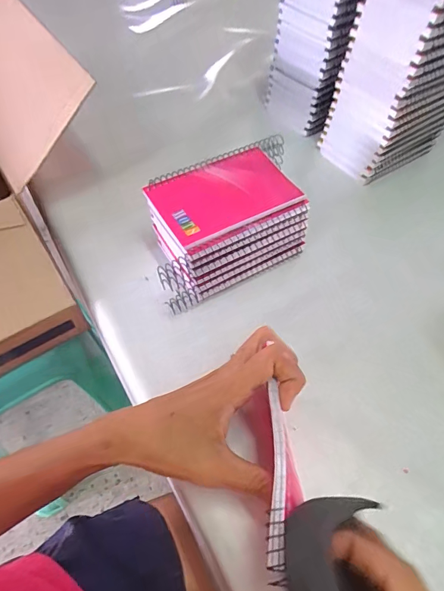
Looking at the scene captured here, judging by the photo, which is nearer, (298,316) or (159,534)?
(298,316)

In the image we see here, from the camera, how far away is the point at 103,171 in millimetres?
469

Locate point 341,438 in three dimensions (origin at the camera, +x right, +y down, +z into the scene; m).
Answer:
(0.098, 0.117, 0.319)

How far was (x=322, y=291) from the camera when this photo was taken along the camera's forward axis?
397 millimetres

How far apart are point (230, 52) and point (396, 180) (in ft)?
1.151

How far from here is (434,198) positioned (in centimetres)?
46.1

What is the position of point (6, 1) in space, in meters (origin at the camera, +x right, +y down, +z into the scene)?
(-0.254, -0.346, 0.459)

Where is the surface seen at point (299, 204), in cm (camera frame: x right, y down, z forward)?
(7.1, -8.4, 36.2)

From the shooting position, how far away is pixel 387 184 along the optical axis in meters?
0.480

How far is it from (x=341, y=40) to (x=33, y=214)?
1.283 ft

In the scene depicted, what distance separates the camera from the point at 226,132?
21.29 inches

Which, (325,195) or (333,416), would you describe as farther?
(325,195)

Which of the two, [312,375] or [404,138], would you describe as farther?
[404,138]

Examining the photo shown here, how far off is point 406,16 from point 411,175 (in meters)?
0.167

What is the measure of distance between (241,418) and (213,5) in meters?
0.764

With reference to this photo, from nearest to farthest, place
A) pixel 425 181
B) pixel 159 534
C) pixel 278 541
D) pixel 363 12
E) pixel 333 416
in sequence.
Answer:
pixel 278 541
pixel 333 416
pixel 363 12
pixel 159 534
pixel 425 181

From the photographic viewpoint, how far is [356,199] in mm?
465

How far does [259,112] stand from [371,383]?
399 mm

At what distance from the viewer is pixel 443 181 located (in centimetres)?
47.3

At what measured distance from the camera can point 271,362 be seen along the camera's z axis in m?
0.250

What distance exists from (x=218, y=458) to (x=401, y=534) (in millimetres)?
147

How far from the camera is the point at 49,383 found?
0.650 metres

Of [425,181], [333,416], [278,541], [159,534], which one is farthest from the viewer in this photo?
[425,181]
